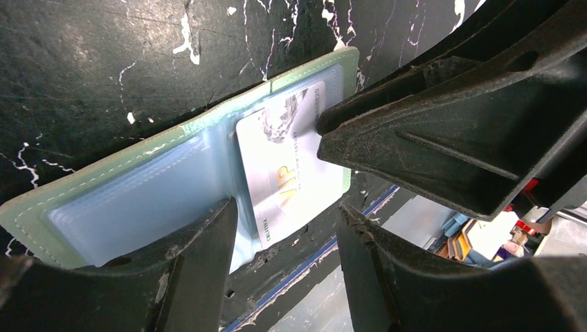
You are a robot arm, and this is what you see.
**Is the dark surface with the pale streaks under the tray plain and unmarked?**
No, the dark surface has pale, crack-like streaks running across it.

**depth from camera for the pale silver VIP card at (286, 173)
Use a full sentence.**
The pale silver VIP card at (286, 173) lies at roughly 0.160 metres from the camera.

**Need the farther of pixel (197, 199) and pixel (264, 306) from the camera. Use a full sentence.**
Checking pixel (197, 199) against pixel (264, 306), the farther from the camera turns out to be pixel (264, 306).

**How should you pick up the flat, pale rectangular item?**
Grip it gently by its opposite edges so that you don't bend or scratch it.

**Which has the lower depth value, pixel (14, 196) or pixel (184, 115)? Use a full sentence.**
Between pixel (14, 196) and pixel (184, 115), the one that comes first in depth is pixel (14, 196).

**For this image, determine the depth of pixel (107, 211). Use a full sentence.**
In this image, the depth of pixel (107, 211) is roughly 0.104 metres.

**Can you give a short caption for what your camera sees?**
A gripper reaches over a pale rectangular item in a light blue tray with a greenish rim, on a dark, streaked surface.

